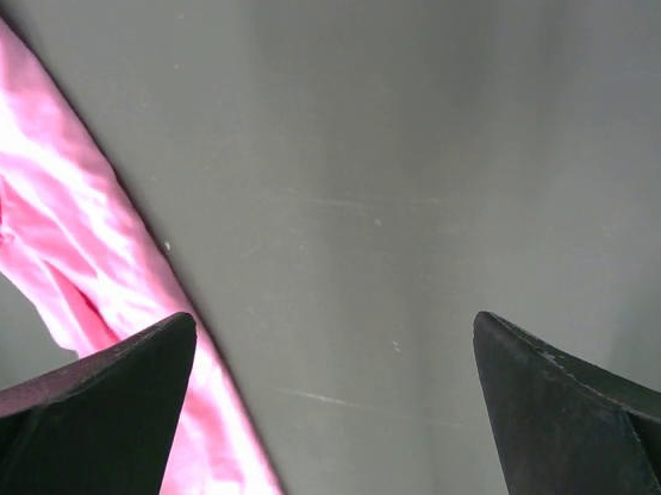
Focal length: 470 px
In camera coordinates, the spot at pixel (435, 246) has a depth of 0.26 meters.
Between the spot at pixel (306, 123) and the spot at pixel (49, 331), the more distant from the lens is the spot at pixel (49, 331).
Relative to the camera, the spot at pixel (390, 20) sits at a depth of 0.22 meters.
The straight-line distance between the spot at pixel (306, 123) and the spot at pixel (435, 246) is 0.10 meters.
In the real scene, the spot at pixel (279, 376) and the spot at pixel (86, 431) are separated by 0.28 meters, point to point.
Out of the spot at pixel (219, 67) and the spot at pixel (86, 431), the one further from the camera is the spot at pixel (219, 67).
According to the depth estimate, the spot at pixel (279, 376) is 0.36 meters from the camera.
